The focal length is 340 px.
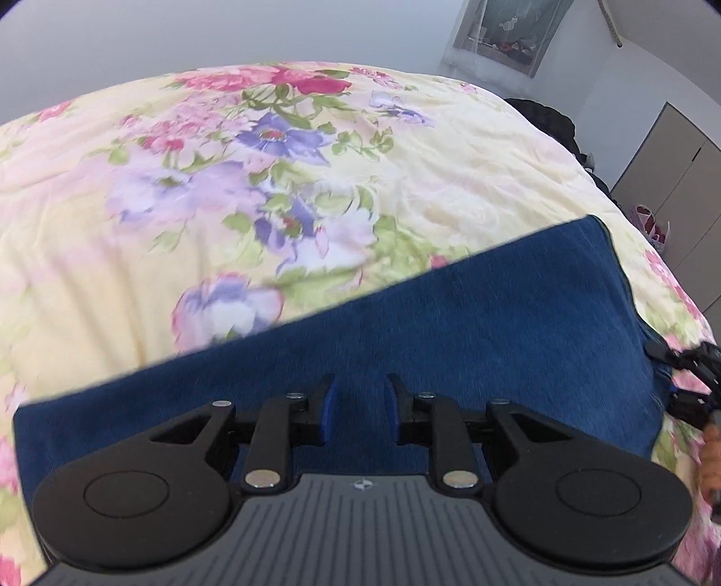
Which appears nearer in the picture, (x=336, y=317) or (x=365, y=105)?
(x=336, y=317)

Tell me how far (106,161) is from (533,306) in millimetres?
422

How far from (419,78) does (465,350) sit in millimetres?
598

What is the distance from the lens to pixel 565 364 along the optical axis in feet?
0.693

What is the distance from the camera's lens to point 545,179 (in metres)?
0.423

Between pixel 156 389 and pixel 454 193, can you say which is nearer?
pixel 156 389

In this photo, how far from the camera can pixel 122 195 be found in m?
0.230

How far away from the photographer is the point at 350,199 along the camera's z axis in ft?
0.943

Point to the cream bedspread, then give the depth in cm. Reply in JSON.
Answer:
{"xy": [225, 203], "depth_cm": 25.1}

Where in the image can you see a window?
[505, 37]

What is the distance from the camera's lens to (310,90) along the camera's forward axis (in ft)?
1.306

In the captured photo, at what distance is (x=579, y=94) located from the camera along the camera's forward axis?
6.496 feet

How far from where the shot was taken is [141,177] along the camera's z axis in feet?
0.811

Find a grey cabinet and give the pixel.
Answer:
(676, 179)

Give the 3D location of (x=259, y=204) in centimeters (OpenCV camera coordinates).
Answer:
(-8.5, -8.0, 26.0)

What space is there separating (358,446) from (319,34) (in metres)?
1.733

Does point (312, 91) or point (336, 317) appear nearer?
point (336, 317)

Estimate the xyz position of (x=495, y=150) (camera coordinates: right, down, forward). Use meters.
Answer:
(0.195, -0.220, 0.427)

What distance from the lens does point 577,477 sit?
0.053 metres

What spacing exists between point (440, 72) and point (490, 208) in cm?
189.5
